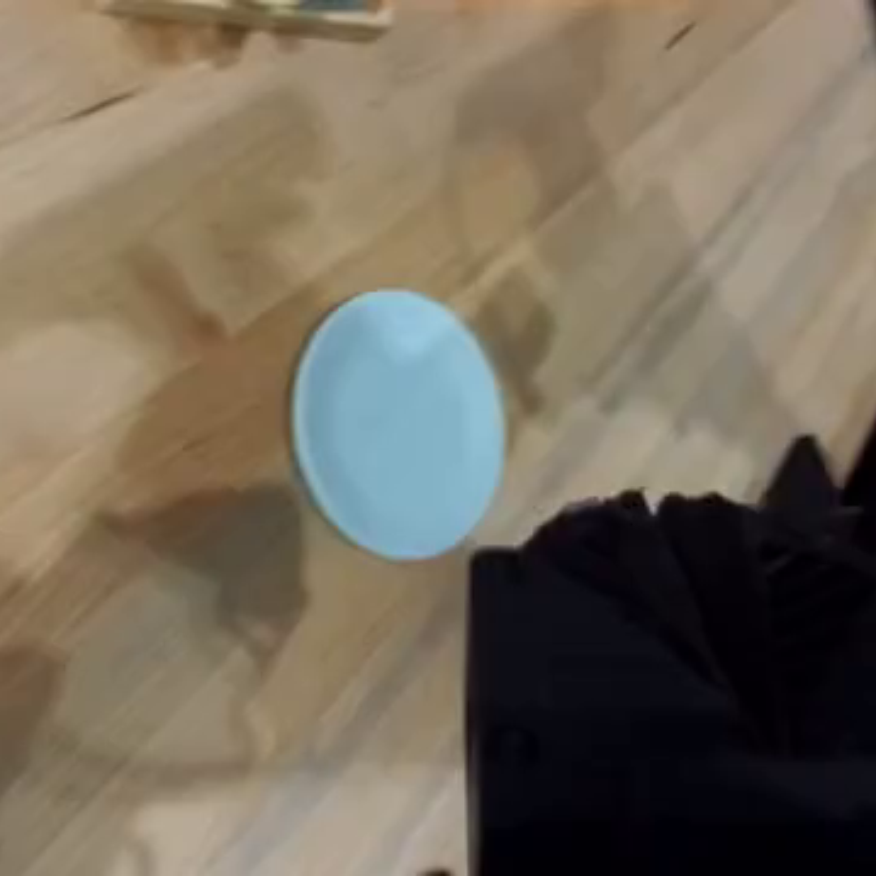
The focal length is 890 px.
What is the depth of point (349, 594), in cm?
35.7
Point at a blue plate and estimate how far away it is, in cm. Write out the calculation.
Pixel: (397, 424)
Edge pixels: (397, 290), (397, 560)
Size in pixels = 560 - 290 = 270 px
Actual size: about 11.6 cm
Depth = focal length * actual size / size in pixels = 890 * 11.6 / 270 = 38.2 cm
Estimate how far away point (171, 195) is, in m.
0.32
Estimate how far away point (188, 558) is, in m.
0.31
